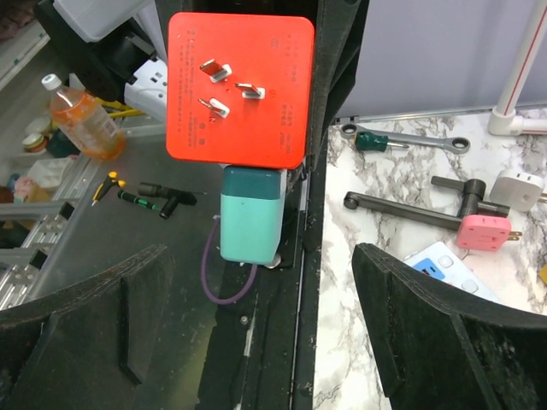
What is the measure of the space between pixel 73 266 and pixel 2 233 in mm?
228

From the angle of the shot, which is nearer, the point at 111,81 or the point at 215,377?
the point at 111,81

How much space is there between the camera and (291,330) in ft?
1.538

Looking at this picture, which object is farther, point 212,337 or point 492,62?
point 492,62

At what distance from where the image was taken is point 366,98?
70.2 centimetres

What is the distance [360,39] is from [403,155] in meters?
0.461

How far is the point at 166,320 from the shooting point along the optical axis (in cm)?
51.9

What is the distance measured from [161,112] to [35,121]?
2.320 metres

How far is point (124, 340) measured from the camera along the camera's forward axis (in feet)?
0.328

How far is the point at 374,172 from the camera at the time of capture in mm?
599

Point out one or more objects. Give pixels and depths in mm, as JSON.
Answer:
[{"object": "socket", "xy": [440, 260], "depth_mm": 446}]

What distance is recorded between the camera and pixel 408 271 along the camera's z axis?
10.5cm

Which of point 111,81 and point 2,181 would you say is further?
point 2,181

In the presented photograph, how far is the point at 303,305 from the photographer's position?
0.487 meters

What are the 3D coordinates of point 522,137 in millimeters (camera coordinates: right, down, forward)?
(426, -119, 572)

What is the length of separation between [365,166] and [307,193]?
0.384ft

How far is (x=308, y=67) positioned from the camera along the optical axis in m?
0.132

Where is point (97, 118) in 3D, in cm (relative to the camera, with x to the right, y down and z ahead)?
(-39.1, -19.4, 72.8)
